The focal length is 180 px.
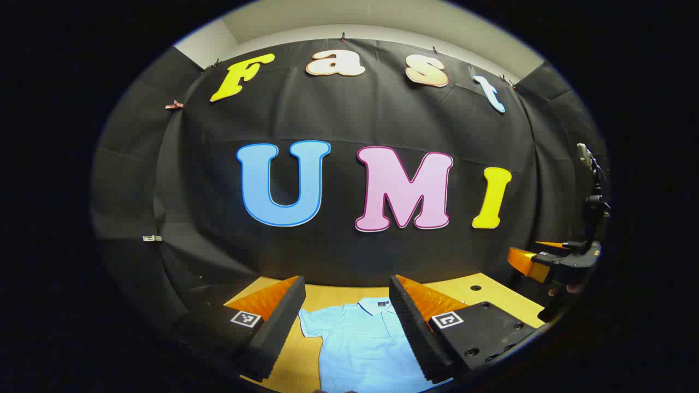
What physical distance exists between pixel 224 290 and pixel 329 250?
57.1 cm

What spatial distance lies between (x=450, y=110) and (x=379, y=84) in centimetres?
31.0

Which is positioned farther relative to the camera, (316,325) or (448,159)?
(448,159)

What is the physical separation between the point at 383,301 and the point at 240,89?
115.8 cm

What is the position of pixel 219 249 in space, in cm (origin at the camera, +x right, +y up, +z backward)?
(-55.2, -23.7, -56.9)

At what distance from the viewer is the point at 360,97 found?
21.30 inches

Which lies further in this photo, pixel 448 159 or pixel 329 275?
pixel 329 275

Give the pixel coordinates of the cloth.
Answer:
(360,346)

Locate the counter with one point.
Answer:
(486,297)

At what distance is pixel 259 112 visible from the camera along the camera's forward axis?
52.3 cm

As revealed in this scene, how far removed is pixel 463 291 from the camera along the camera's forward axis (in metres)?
0.50

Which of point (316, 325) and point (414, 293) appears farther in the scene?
point (316, 325)

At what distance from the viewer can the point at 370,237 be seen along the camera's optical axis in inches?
22.71

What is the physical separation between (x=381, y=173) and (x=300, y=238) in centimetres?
36.8

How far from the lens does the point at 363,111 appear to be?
54.1 centimetres

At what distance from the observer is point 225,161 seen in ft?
1.71

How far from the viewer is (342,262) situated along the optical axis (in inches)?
23.62

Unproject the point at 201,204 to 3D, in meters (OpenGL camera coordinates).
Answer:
(-0.606, -0.022, -0.534)

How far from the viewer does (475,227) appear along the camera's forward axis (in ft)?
1.86
